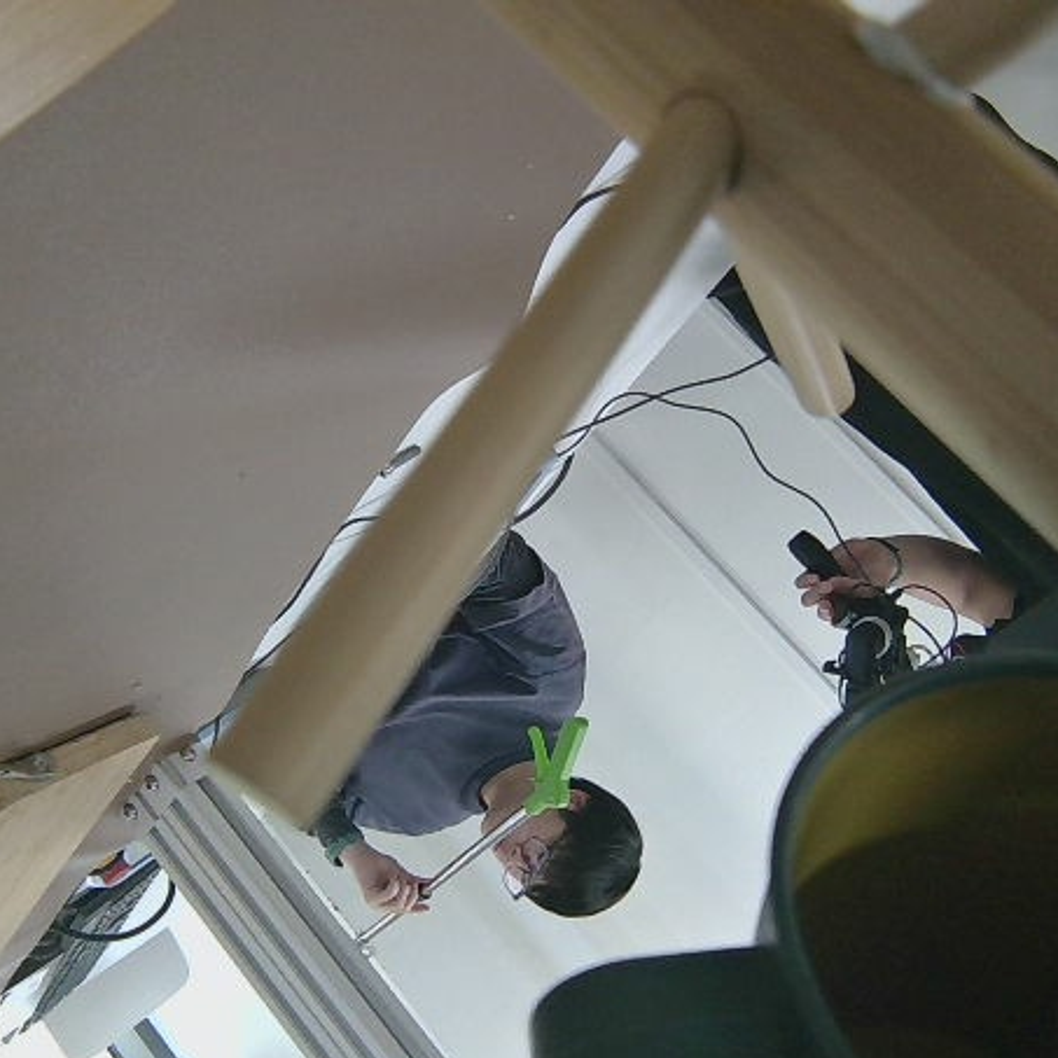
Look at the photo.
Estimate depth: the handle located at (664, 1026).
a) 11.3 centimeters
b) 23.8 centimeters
a
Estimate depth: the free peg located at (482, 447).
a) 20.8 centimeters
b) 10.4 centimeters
b
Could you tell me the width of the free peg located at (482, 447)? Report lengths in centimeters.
1.0 centimeters
